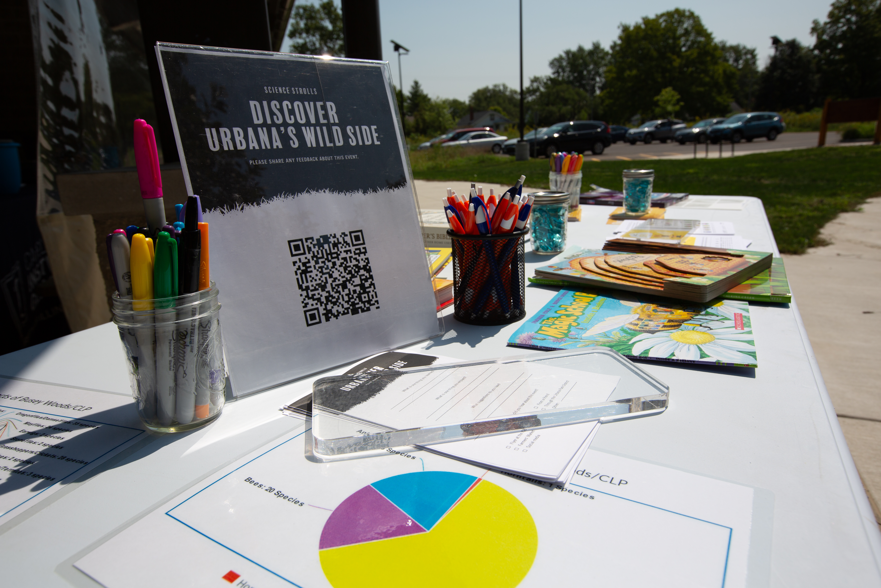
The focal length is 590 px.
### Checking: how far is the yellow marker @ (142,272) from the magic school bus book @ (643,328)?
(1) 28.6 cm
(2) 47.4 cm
2

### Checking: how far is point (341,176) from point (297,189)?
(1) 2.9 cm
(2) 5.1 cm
2

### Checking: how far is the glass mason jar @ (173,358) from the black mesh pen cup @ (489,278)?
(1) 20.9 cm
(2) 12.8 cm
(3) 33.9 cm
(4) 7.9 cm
3

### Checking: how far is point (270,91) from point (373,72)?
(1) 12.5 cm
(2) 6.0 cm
1

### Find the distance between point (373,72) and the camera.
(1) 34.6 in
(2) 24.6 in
2

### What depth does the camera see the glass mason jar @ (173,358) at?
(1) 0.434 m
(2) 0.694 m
1

